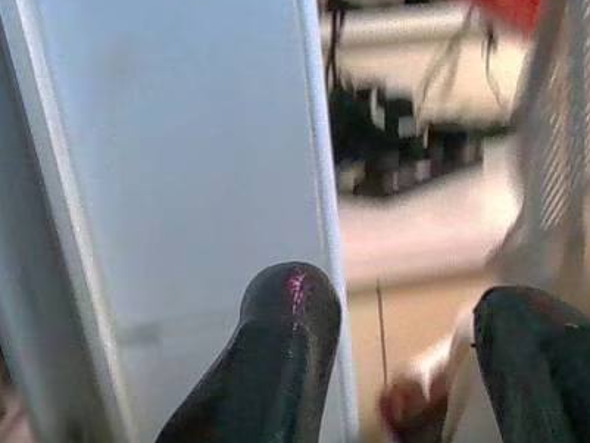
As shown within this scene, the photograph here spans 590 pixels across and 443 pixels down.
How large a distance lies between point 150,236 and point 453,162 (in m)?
0.61

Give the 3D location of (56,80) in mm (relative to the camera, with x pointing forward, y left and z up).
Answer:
(308, 116, 69)

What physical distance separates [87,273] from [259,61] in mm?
146

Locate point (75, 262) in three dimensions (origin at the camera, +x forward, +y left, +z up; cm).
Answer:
(32.9, 11.5, -2.2)

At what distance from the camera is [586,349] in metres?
0.07

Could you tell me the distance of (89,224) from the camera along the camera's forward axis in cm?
33.2

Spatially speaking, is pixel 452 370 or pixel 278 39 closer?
pixel 278 39

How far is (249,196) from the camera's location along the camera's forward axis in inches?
13.45

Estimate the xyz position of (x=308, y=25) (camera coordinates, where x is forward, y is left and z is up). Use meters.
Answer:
(0.322, -0.008, 0.104)

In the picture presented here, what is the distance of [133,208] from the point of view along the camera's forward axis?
13.16 inches

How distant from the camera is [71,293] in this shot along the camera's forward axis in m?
0.33

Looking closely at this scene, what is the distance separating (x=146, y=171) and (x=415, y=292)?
39.7 centimetres

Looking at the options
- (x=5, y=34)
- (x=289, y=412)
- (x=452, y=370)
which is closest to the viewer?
(x=289, y=412)

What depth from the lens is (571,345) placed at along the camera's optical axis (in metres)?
0.07

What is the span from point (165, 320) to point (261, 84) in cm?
14.6

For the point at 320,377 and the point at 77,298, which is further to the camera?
the point at 77,298

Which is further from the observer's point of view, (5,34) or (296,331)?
(5,34)

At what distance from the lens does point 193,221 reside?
34.1cm

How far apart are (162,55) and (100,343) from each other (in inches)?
6.37

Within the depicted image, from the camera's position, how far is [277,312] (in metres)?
0.08

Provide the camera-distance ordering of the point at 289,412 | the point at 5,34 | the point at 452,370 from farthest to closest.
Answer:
1. the point at 452,370
2. the point at 5,34
3. the point at 289,412

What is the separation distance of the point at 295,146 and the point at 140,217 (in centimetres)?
9.3

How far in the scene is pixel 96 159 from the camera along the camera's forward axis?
1.059ft
